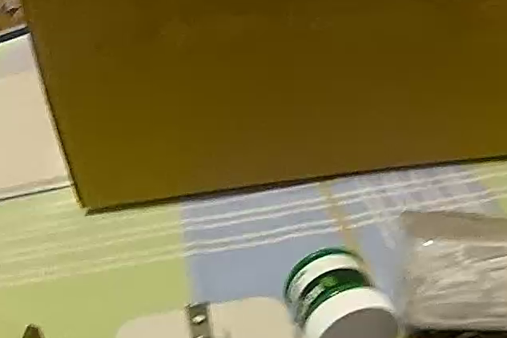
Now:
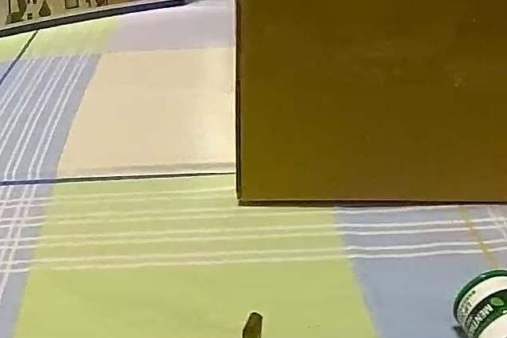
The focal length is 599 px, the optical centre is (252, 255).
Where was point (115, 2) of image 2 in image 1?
[5, 27]
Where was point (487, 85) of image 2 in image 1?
[312, 44]
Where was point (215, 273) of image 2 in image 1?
[47, 289]
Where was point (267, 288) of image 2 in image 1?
[94, 298]
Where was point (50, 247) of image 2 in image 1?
out of view
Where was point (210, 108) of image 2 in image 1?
hidden
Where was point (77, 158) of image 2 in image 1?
out of view
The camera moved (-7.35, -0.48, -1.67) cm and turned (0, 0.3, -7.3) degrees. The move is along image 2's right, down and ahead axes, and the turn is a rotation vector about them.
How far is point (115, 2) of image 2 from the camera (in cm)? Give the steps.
In image 1: (5, 27)
Lens distortion: too large to triangulate
Depth by eye ≈ 49.7 cm
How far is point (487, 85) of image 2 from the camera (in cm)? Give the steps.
In image 1: (312, 44)
Lens distortion: too large to triangulate
Depth by eye ≈ 25.2 cm
